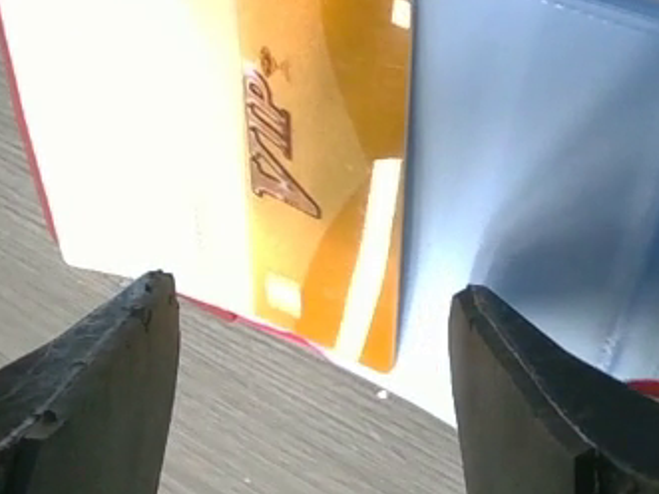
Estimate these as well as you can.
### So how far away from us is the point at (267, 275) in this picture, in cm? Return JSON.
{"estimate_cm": 17.8}

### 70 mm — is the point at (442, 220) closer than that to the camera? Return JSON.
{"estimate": false}

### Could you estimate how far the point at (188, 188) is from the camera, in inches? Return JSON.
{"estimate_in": 6.9}

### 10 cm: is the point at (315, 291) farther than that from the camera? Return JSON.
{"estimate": true}

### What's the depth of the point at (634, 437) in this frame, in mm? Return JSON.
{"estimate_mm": 80}

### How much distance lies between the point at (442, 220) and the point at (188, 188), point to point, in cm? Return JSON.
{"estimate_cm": 5.7}

